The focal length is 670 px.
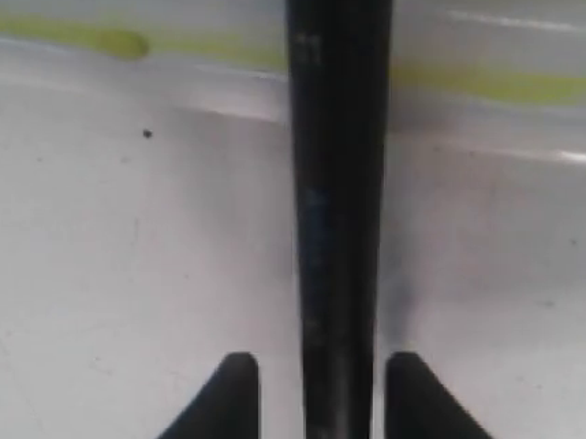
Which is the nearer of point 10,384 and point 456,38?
point 456,38

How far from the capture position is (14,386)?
16.9 centimetres

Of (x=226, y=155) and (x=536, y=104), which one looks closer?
(x=536, y=104)

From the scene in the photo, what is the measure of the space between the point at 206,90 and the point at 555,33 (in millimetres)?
47

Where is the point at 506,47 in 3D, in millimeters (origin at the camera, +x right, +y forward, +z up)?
(27, 86, 22)

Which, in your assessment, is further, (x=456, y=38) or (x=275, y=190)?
(x=275, y=190)

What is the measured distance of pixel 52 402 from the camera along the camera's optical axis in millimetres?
168

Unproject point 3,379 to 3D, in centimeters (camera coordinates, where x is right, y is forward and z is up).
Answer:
(-7.1, 16.9, -3.9)

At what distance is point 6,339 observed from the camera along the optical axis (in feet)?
0.523

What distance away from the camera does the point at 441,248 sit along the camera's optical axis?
0.354 ft

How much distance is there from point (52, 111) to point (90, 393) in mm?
73

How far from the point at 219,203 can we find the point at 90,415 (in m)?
0.078

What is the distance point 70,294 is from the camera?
5.67 inches

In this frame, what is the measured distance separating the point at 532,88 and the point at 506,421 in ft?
0.217

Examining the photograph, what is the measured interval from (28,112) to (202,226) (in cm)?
3.7

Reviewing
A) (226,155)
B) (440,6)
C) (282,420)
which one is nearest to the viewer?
(440,6)

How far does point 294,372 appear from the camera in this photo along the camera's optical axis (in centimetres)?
13.5

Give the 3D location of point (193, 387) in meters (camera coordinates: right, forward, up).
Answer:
(-0.022, 0.148, -0.037)

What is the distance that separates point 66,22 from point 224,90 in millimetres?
27

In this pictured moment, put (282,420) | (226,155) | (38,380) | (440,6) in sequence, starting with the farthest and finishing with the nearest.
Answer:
(38,380)
(282,420)
(226,155)
(440,6)

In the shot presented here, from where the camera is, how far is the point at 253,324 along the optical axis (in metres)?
0.131

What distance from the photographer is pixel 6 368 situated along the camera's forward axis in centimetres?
16.6

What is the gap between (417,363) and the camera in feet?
0.359
